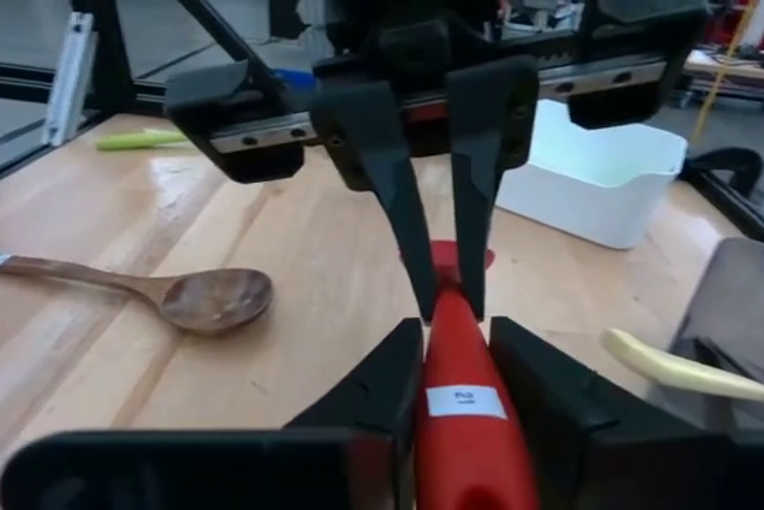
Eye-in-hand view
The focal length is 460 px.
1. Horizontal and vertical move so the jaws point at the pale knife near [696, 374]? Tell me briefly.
The offset is 4.8 in right and 2.7 in down.
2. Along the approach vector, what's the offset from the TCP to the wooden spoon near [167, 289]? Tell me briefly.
It's 6.8 in.
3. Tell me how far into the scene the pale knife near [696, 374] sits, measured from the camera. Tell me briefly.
It's about 8.2 in away.
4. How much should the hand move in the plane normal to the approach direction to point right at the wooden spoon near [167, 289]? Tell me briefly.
The gripper should go 6.6 in left and 2.6 in down.
